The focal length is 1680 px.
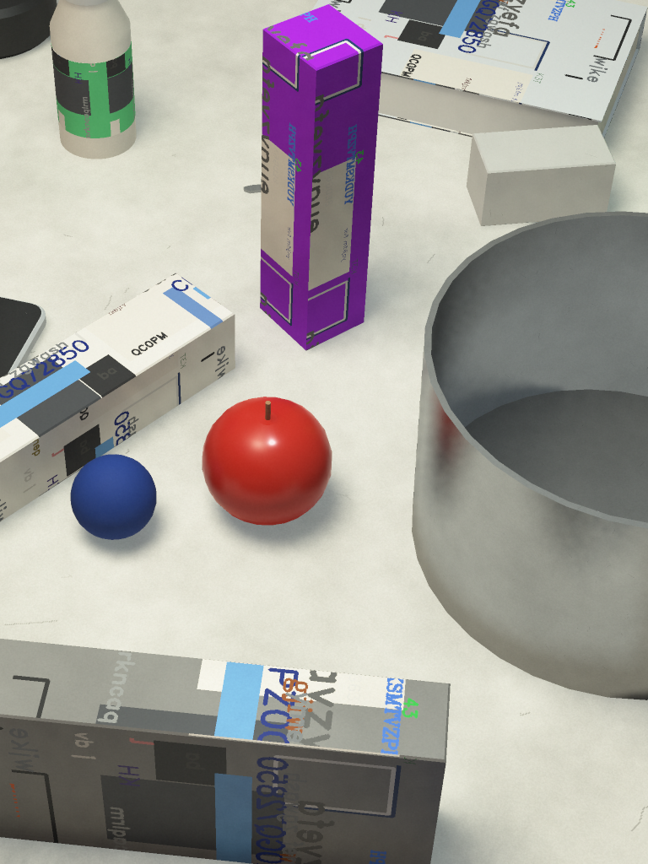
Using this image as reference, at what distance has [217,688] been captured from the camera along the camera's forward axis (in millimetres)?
627

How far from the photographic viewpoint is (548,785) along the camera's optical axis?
70.3 centimetres

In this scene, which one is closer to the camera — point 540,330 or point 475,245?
point 540,330

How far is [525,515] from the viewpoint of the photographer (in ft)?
2.22

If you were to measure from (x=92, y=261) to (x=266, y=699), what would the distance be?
1.237 feet

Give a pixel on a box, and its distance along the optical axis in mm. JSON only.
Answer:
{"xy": [539, 174], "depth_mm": 942}

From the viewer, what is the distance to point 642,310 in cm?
82.7

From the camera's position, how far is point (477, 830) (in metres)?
0.69

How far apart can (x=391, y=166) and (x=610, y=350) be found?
219 millimetres

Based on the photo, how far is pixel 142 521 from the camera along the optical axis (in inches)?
30.41

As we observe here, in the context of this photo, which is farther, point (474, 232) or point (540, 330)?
point (474, 232)

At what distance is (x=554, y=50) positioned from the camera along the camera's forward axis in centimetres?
103.6

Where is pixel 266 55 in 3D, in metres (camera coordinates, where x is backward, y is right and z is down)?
(-0.790, -0.027, -0.177)

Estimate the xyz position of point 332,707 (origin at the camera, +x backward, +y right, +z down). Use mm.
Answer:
(-622, 3, 102)

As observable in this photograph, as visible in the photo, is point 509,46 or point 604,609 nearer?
point 604,609

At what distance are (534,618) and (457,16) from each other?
48.5 centimetres

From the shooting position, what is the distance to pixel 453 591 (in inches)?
29.58

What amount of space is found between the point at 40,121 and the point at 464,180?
0.851ft
